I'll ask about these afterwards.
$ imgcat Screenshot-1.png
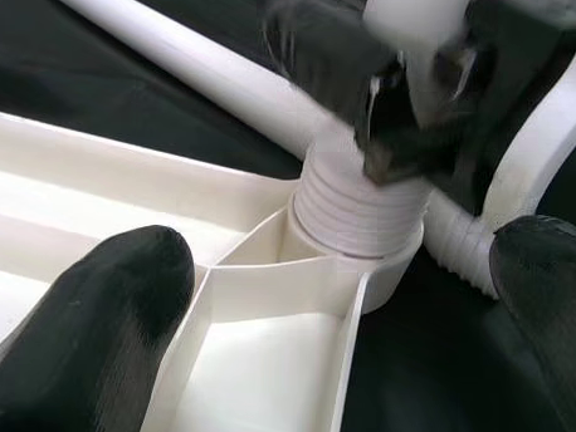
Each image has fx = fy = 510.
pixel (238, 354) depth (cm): 18
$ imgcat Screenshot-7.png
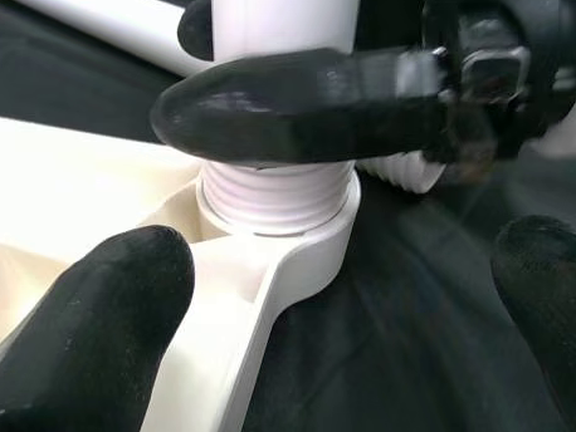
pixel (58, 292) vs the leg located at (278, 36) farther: leg located at (278, 36)
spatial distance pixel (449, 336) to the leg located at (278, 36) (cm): 11
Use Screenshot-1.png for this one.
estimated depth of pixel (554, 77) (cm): 10
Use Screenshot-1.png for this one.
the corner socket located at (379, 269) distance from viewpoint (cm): 18
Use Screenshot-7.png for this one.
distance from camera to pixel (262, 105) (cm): 11
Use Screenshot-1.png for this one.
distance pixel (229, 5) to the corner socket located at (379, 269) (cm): 27
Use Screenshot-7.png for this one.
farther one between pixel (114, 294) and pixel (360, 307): pixel (360, 307)
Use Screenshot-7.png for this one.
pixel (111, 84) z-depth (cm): 24
